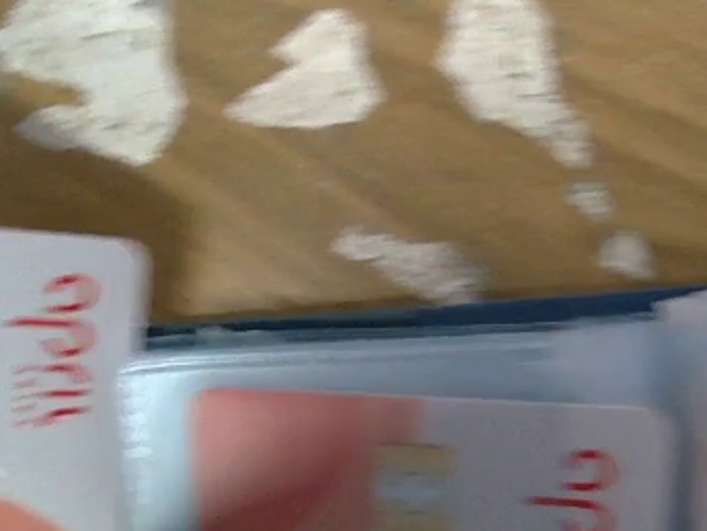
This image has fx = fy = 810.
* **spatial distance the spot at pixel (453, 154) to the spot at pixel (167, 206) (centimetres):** 3.8
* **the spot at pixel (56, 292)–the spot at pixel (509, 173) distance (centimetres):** 5.6
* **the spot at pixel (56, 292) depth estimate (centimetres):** 9.8
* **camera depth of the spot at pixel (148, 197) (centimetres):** 10.9
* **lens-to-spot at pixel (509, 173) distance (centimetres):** 9.8
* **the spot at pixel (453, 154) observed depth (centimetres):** 9.9
